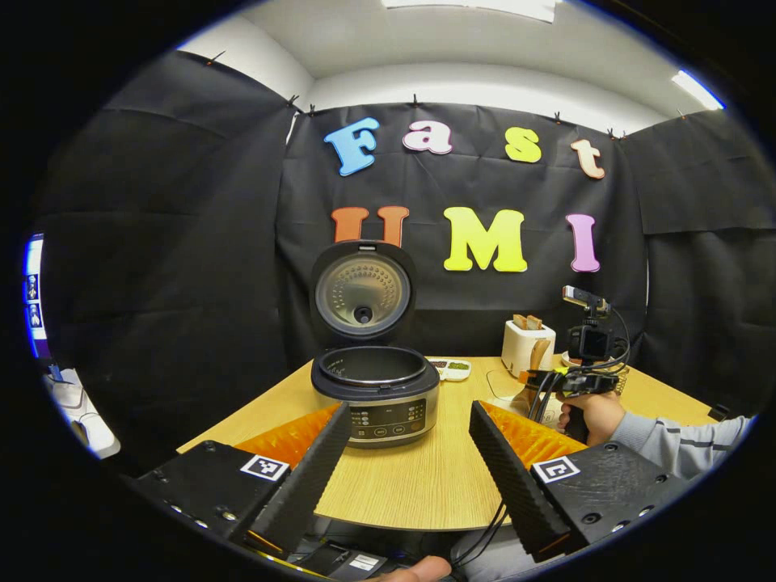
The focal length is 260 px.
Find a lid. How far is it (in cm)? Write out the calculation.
Location: (363, 297)
Endpoints: (312, 293), (412, 291)
Apparent size = √((412 − 312)² + (293 − 291)²) = 100 px
True size ≈ 20.9 cm
Distance from the camera = focal length × true size / apparent size = 260 × 20.9 / 100 = 54.3 cm
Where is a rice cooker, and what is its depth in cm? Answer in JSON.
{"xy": [392, 409], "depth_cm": 35.7}
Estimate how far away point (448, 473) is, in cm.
31.1
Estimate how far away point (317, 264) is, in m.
0.465
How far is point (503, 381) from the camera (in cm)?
67.5
